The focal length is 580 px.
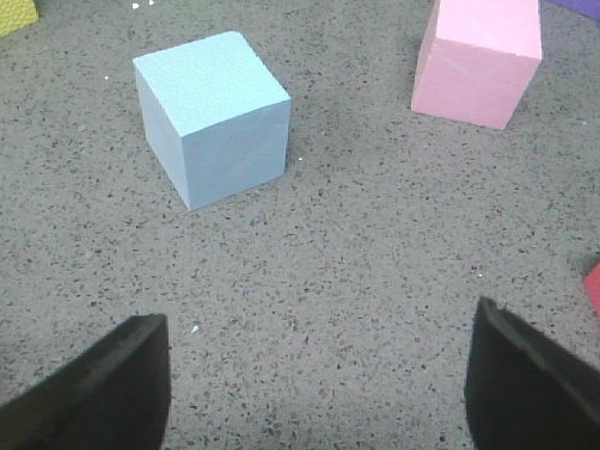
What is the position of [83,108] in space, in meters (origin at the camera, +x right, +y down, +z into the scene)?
(-0.131, -0.071, 0.359)

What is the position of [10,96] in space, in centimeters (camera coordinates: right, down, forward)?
(-17.4, -7.8, 35.9)

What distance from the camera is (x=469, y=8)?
0.350 metres

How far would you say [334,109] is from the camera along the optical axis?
1.233 ft

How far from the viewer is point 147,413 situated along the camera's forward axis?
10.3cm

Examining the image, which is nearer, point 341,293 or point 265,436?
point 265,436

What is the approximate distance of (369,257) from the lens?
314 mm

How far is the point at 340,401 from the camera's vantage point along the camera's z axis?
0.269 meters

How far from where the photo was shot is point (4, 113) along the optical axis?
0.350 m

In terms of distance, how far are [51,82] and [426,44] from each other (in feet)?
0.773

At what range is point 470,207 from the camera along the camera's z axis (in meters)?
0.339

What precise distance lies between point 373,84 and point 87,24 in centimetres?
19.7

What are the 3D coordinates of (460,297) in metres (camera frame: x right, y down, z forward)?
(0.084, 0.038, 0.305)

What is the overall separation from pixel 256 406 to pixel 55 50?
0.267 metres

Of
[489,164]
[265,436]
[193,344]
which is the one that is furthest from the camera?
[489,164]

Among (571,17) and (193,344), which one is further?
(571,17)

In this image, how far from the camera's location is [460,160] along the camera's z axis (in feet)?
1.179

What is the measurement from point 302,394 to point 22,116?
231mm

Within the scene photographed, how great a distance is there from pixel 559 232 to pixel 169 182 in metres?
0.225

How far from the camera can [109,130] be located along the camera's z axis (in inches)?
13.78

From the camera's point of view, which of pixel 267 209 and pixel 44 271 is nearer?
pixel 44 271

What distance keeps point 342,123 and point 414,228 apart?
3.43 inches

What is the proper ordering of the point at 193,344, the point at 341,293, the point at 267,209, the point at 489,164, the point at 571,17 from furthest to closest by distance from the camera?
the point at 571,17
the point at 489,164
the point at 267,209
the point at 341,293
the point at 193,344
